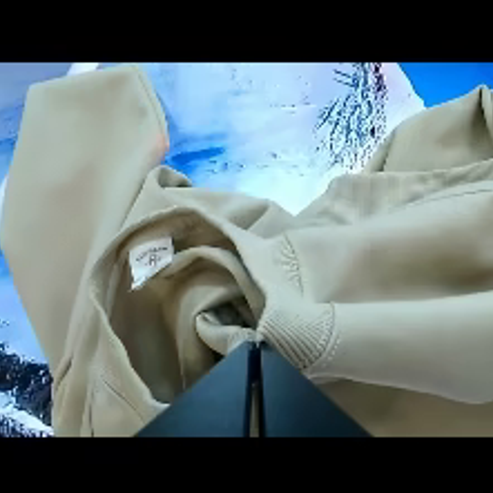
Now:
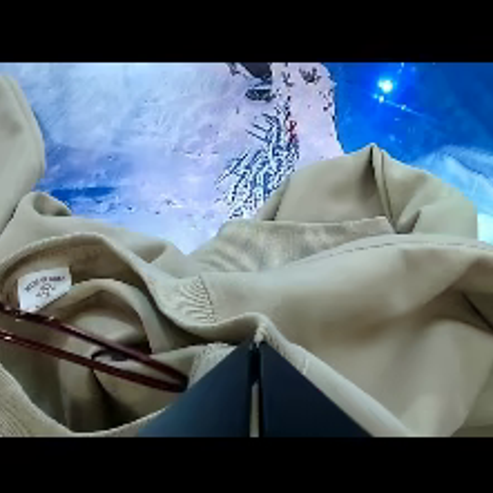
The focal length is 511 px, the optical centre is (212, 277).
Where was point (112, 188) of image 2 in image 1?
[223, 147]
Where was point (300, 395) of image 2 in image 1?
on the gripper
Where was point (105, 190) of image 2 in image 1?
[218, 150]
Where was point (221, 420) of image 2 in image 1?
on the gripper
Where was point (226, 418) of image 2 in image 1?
on the gripper
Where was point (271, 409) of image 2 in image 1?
on the gripper
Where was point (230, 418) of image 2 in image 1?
on the gripper
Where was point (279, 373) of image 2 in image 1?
on the gripper
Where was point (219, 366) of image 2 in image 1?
on the gripper
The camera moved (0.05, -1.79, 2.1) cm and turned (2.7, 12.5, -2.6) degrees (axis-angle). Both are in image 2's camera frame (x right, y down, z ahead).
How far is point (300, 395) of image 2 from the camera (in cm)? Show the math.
In image 1: it moves with the camera, so can't triangulate
Depth by eye ≈ 12.2 cm
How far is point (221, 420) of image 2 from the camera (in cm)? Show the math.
In image 1: it moves with the camera, so can't triangulate
Depth by eye ≈ 11.0 cm
